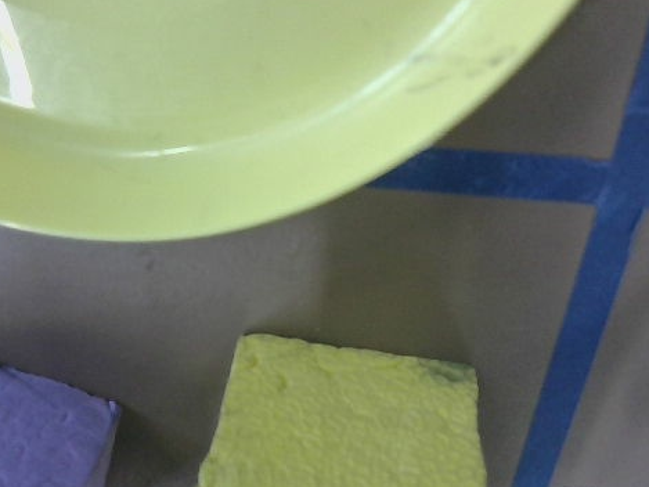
Input: For this image, determine the depth of the spot at pixel (540, 311). Report lengths in mm. Roughly is fine.
Output: 149
Input: depth of the spot at pixel (144, 270)
Report lengths in mm. Roughly is fine.
Output: 153
Input: Taking depth into account, what's the distance between the spot at pixel (613, 332) and the spot at pixel (554, 205)? Report lengths in mm. Roughly is fine.
Output: 38
Input: Of the spot at pixel (114, 303) and the spot at pixel (457, 47), which one is farther from the camera?
Output: spot at pixel (114, 303)
Input: From where this photo was taken, how far away is the spot at pixel (318, 223)? Report lengths in mm. Roughly is fine.
Output: 143
